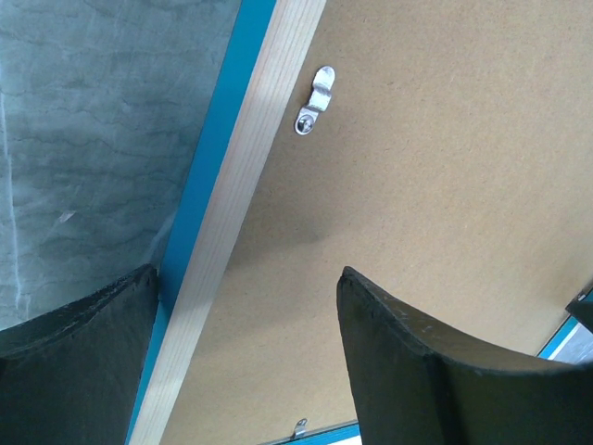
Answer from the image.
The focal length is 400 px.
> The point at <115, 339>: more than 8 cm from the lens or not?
Yep.
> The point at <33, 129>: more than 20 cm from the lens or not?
Nope.
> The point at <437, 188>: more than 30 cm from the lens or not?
Nope.
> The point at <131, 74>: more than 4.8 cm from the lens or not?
Yep.
